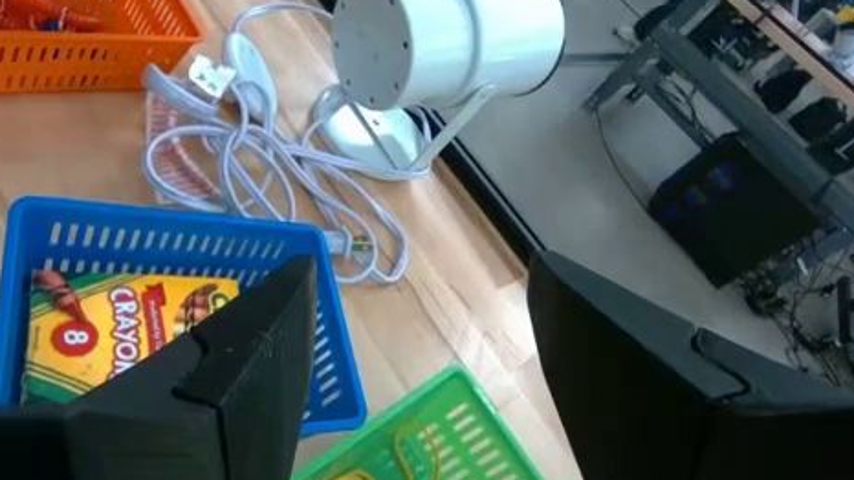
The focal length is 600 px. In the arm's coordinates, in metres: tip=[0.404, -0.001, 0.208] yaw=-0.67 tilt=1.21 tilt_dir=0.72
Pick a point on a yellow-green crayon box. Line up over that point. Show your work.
Yellow-green crayon box: pixel (110, 339)
Spot straight below the gripper: below the picture
Offset right in the picture ≈ -0.055 m
Offset up in the picture ≈ 0.075 m
Picture right, in the arm's axes = (cos(yaw), sin(yaw)) = (cos(-0.67), sin(-0.67)) = (0.784, -0.621)
Picture up, in the arm's axes = (-sin(yaw), cos(yaw)) = (0.621, 0.784)
Move = offset right · picture right + offset up · picture up = -0.055 · (0.784, -0.621) + 0.075 · (0.621, 0.784) = (0.003, 0.093) m
Target = tip + move = (0.404, -0.001) + (0.003, 0.093) = (0.407, 0.092) m
Length of the move = √(0.003² + 0.093²) = 0.093 m
Lined up already (within 0.02 m)? 0.093 ≥ 0.02, so no
